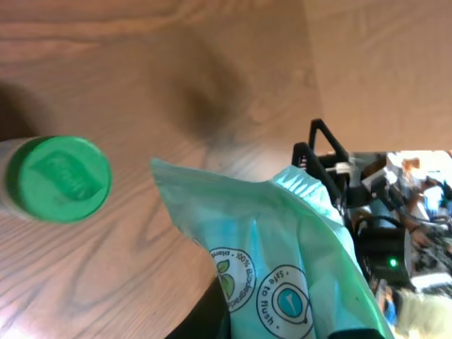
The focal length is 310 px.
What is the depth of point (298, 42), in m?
0.794
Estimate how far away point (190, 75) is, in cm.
45.3
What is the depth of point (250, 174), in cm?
59.2
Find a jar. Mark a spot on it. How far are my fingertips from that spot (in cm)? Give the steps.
Where the fingertips would meet: pixel (264, 278), depth ≈ 9.5 cm
Jar: pixel (40, 177), depth ≈ 21.0 cm
Forward = object depth - fingertip depth = 21.0 - 9.5 = 11.5 cm
Right of the fingertips ≈ -15.6 cm
Down from the fingertips ≈ -2.8 cm
Straight-line distance = sqrt(forward^2 + right^2 + down^2) = sqrt(11.5^2 + (-15.6)^2 + (-2.8)^2) = 19.6 cm
